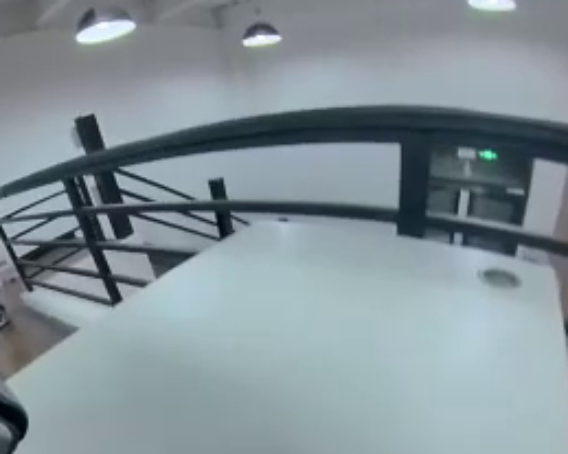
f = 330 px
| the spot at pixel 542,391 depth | 256 mm |
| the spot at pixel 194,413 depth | 257 mm |
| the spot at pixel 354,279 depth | 479 mm |
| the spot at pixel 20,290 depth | 2696 mm |
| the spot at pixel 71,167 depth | 1250 mm |
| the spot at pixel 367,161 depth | 4913 mm |
